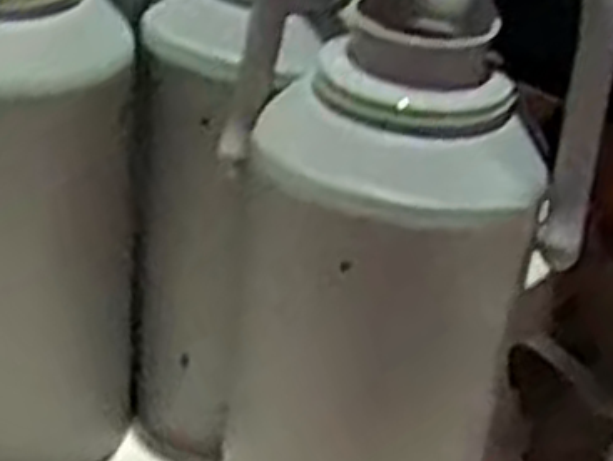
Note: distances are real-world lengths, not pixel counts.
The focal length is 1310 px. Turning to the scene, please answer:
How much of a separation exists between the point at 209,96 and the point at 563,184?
0.696 ft

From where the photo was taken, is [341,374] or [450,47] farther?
[341,374]

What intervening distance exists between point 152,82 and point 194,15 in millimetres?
61

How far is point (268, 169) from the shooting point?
0.702 meters

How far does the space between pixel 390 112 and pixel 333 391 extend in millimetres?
165

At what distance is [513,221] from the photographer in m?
0.658

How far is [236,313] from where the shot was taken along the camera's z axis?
2.440ft

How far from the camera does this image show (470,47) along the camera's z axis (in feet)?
2.155

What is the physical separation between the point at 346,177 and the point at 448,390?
14.2 cm

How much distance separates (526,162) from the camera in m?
0.662

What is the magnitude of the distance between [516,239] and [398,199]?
0.211 feet

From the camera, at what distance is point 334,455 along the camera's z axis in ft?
2.464

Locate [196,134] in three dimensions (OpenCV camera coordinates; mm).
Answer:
(-65, -57, 776)

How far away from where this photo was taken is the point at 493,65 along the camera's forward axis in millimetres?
670

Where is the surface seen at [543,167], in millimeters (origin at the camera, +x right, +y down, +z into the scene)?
(120, -32, 667)

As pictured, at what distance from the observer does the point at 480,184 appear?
2.163ft

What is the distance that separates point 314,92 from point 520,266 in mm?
143

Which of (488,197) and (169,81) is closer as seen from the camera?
(488,197)

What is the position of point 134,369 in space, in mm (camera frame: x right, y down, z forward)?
(-117, 95, 887)

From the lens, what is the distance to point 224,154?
729 millimetres
